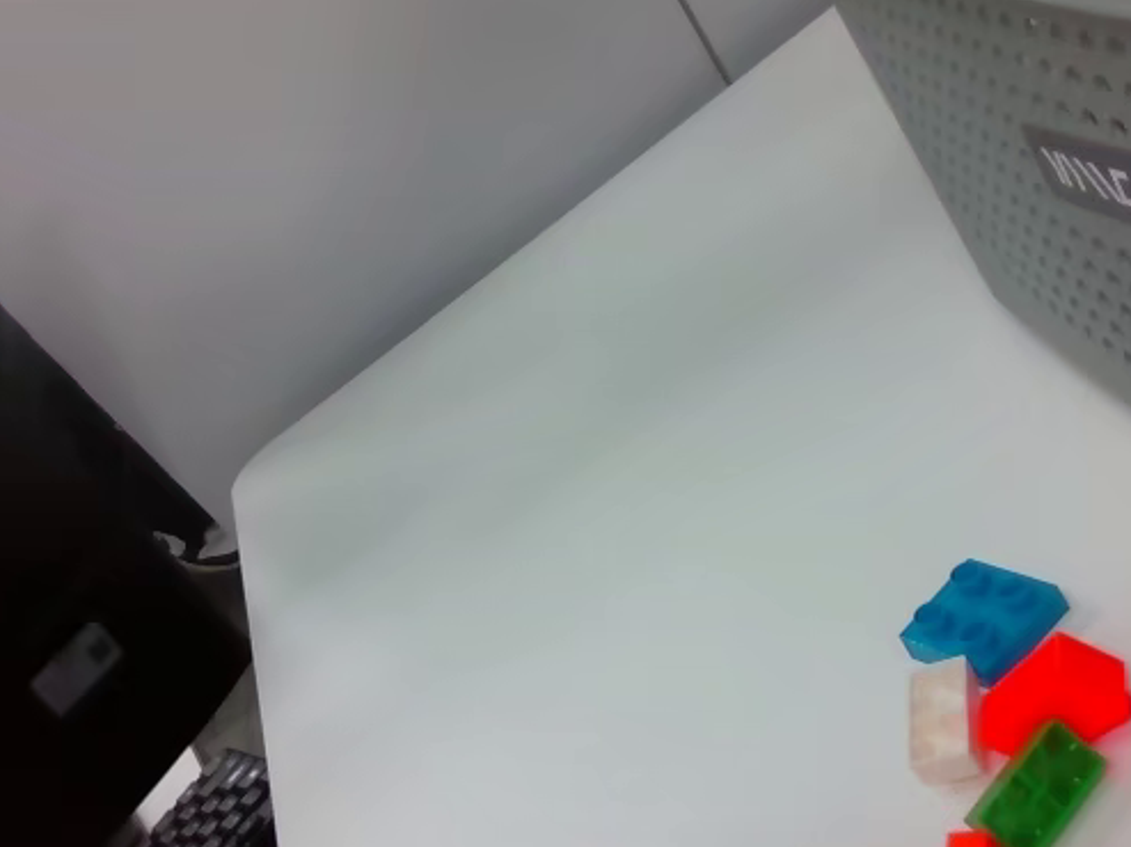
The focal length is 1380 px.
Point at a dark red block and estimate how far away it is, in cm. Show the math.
Position in the image: (1070, 683)
Edges: (984, 702), (1126, 677)
Apparent size = √((1126 − 984)² + (702 − 677)²) = 144 px
Actual size ≈ 3.4 cm
Distance = focal length × actual size / apparent size = 1380 × 3.4 / 144 = 32.6 cm
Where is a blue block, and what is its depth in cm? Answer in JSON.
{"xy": [990, 614], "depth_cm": 37.6}
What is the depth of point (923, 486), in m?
0.441
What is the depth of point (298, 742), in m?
0.549
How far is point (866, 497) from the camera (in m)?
0.454
